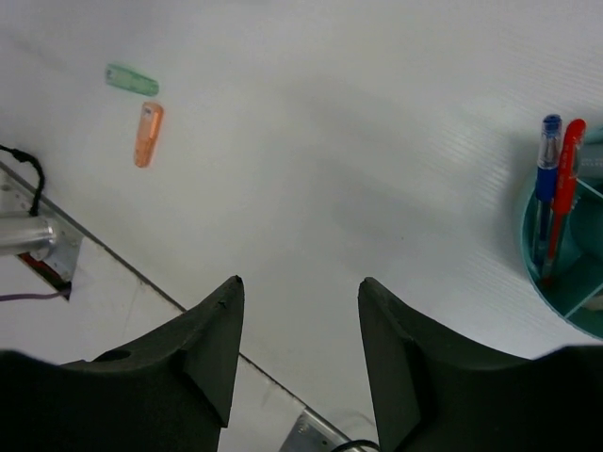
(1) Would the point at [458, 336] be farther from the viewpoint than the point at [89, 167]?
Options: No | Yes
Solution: No
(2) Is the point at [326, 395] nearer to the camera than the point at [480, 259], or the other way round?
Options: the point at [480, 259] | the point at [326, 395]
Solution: the point at [480, 259]
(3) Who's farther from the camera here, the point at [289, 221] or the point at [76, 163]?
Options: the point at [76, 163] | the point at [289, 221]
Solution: the point at [76, 163]
